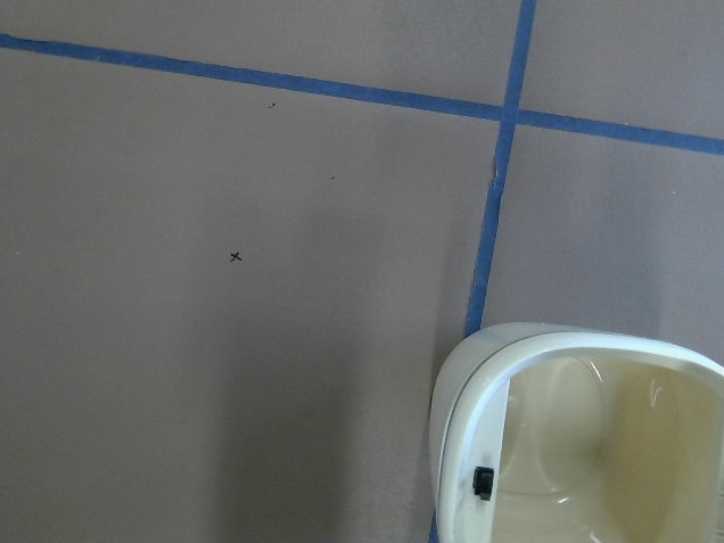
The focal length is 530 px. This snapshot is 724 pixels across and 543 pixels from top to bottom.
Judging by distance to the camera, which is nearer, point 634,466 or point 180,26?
point 634,466

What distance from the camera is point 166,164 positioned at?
14.44 inches

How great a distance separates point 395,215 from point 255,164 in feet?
0.338

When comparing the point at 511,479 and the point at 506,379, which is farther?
the point at 511,479

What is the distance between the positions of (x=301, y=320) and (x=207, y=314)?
6.5cm

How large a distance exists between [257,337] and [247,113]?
0.155 m

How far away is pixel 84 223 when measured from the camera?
14.53 inches

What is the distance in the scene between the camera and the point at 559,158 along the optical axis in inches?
13.91

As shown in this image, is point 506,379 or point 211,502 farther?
point 211,502

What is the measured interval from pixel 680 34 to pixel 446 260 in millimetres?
217

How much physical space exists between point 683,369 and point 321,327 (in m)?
0.215

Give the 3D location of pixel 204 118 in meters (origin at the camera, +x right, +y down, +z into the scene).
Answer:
(-0.110, -0.106, 0.366)

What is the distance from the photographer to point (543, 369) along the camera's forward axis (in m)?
0.346

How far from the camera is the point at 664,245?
0.349m

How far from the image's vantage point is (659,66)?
0.351 meters

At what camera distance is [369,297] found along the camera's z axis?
1.176 ft

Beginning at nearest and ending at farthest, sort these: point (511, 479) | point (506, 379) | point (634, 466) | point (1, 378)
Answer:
point (506, 379) → point (634, 466) → point (511, 479) → point (1, 378)

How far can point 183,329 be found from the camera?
36.5 centimetres

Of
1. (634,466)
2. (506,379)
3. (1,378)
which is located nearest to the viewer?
(506,379)

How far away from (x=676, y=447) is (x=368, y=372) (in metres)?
0.182

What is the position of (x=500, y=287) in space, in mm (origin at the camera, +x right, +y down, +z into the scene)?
(93, 11, 354)

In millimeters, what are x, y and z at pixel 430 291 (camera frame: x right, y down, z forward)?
(47, 14, 356)

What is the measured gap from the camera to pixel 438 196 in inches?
14.05
